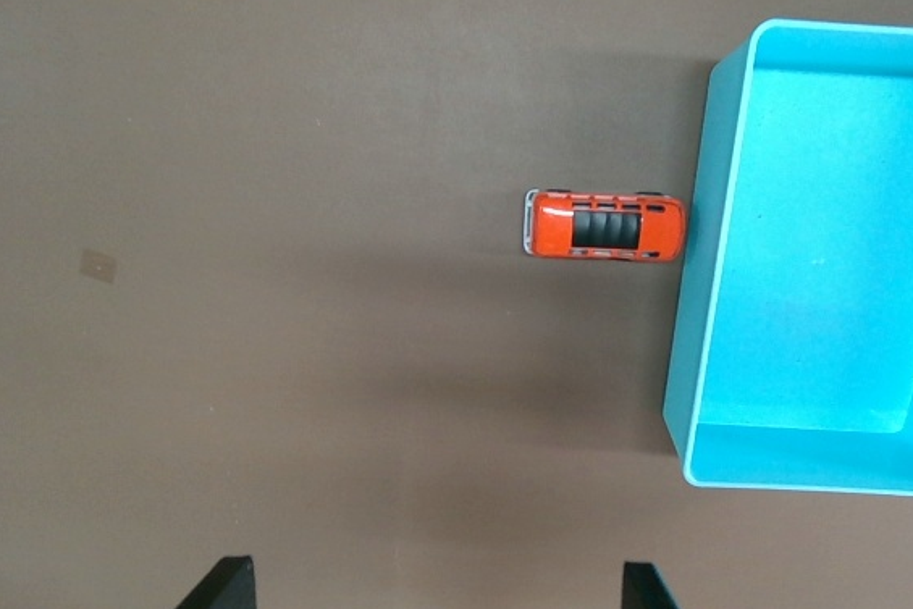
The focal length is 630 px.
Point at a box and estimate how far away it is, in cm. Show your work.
Pixel: (700, 283)
Opposite edges: (829, 489), (853, 25)
Span in pixels = √((853 - 829)² + (489 - 25)²) = 465 px
True span ≈ 32.2 cm
Depth = focal length · true span / span in pixels = 630 · 32.2 / 465 = 43.6 cm
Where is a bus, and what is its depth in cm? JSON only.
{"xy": [606, 226], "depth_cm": 46.4}
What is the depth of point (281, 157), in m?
0.502
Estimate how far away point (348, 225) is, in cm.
51.7
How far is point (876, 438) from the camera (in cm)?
55.2
